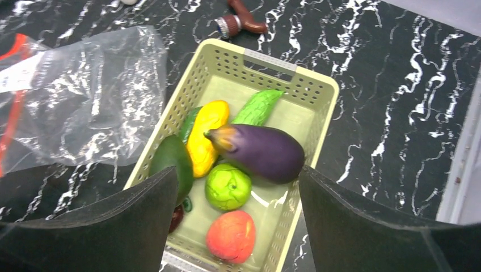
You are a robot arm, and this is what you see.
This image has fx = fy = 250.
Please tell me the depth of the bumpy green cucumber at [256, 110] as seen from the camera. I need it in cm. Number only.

36.9

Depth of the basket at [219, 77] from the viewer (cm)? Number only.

43.1

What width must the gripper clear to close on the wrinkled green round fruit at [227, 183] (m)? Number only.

0.060

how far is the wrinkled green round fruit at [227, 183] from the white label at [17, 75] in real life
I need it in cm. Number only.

32.8

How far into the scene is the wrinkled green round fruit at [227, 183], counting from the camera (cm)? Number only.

31.7

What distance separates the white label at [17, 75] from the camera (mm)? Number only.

337

